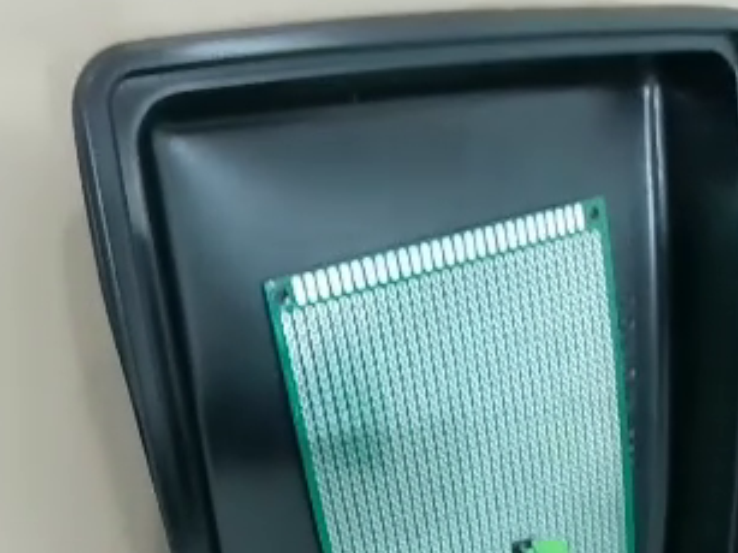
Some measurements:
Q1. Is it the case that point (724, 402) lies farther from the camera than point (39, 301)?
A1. yes

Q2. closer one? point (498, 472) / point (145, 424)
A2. point (145, 424)

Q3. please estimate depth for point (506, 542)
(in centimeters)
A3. 20.0 centimetres

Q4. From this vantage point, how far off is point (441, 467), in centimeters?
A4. 19.0 centimetres

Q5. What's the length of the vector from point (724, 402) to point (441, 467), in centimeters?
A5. 6.8 centimetres

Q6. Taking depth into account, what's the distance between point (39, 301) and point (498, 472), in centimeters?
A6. 10.8 centimetres

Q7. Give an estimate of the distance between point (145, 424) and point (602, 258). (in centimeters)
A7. 11.2 centimetres

